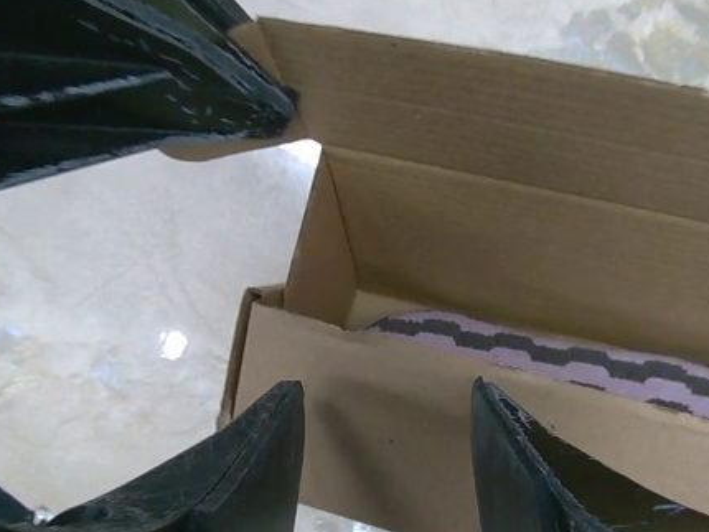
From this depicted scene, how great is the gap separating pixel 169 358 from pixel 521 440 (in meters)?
0.206

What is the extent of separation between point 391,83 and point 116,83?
55mm

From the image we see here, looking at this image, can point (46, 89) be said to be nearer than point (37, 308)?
Yes

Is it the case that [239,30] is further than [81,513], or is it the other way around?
[239,30]

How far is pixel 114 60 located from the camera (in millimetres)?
128

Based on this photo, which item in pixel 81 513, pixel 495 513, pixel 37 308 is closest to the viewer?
pixel 81 513

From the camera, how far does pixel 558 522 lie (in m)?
0.070

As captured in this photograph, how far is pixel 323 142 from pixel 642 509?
12.8 centimetres

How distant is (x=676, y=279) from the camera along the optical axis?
0.180 meters

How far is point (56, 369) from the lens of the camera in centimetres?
28.9

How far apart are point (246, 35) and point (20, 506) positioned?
24.5 centimetres

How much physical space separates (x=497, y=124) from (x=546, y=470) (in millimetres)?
82

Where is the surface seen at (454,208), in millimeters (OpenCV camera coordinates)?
(28, -16, 185)

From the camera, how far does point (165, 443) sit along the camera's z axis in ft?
0.893

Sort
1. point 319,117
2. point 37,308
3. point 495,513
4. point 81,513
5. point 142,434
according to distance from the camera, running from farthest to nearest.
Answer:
point 37,308
point 142,434
point 319,117
point 495,513
point 81,513

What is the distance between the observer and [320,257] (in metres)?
0.209

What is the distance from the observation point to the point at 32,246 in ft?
0.986

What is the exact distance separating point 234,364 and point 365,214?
0.215 ft

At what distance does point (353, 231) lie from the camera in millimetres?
219

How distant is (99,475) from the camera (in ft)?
0.908

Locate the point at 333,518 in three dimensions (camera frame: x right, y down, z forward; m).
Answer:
(-0.008, 0.100, 0.252)

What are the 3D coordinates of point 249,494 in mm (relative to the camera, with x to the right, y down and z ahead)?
(-15, 33, 91)
